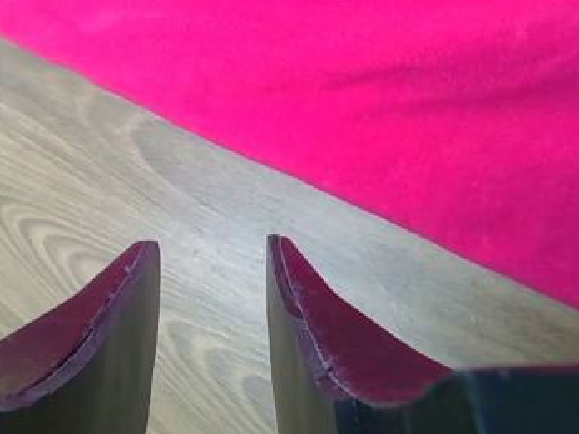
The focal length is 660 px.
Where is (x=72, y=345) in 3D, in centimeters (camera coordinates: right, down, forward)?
(-2.9, 1.7, 8.6)

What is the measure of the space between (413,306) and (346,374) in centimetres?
15.0

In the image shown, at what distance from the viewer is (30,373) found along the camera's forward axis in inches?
2.97

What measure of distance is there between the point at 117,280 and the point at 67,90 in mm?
220

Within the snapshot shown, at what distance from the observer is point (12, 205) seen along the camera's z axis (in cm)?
32.7

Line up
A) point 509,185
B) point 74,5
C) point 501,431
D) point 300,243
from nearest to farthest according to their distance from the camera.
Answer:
point 501,431 < point 509,185 < point 300,243 < point 74,5

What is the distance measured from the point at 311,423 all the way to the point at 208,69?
20.0cm

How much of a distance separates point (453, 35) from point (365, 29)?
1.18 inches

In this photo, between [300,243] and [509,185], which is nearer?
[509,185]

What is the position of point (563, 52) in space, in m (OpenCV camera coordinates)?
(0.078, -0.047, 0.191)

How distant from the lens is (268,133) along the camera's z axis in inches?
9.37

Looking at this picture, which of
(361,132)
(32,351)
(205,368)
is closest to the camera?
(32,351)

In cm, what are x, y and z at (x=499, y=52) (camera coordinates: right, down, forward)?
(6.3, -5.0, 19.9)

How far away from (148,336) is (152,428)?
168mm

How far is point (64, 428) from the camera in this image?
6.8cm

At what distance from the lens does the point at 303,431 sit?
75 mm

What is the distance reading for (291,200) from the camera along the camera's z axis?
0.805 ft

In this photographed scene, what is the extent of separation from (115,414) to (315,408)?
0.139 ft

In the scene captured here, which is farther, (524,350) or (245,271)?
(245,271)

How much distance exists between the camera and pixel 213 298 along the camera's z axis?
263 mm

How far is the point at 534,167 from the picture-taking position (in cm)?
19.6

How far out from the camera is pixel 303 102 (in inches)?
9.09

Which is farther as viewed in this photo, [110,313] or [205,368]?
[205,368]
